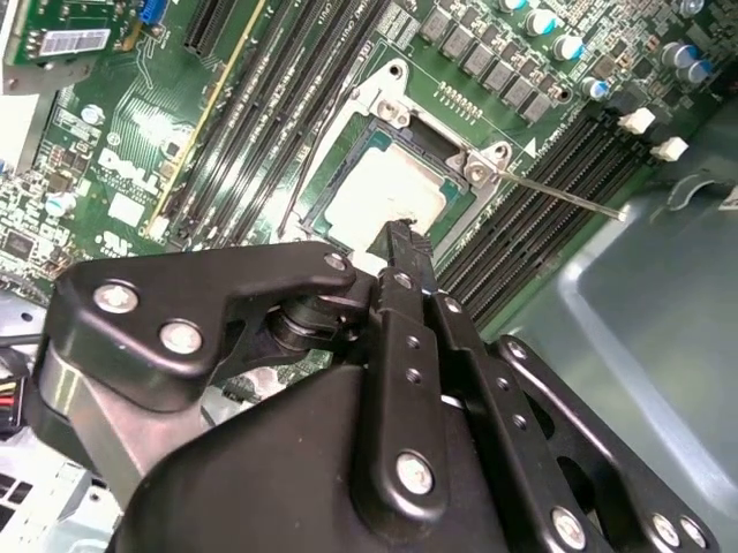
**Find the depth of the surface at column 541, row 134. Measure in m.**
0.191

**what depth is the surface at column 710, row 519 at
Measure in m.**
0.122

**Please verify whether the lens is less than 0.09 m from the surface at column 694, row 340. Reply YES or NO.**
NO

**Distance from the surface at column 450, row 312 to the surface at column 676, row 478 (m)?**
0.085

